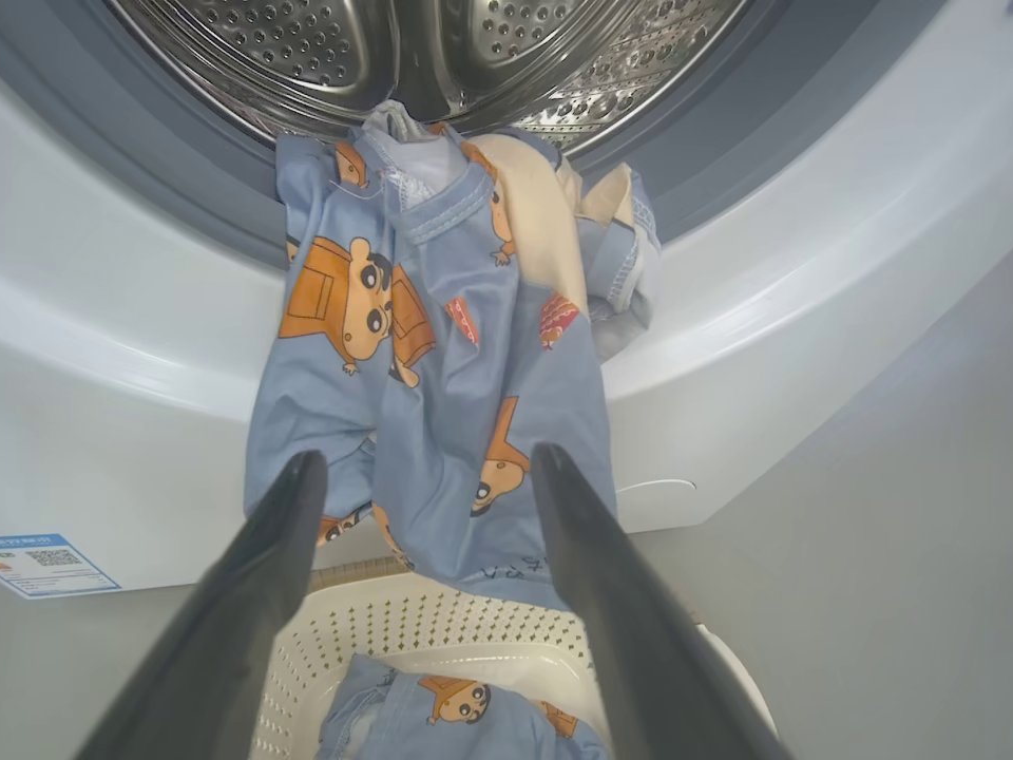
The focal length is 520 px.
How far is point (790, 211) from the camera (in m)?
0.239
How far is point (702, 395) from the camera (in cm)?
30.9
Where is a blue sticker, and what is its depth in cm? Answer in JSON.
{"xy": [38, 563], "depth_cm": 31.2}
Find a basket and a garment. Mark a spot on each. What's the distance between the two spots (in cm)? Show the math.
Basket: pixel (441, 631), depth ≈ 38.5 cm
Garment: pixel (427, 410), depth ≈ 21.2 cm
Difference in the image plane ≈ 18.3 cm
Depth difference = 38.5 − 21.2 = 17.3 cm
Total distance = √(difference in the image plane² + depth difference²) = √(18.3² + 17.3²) = 25.2 cm
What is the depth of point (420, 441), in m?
0.217
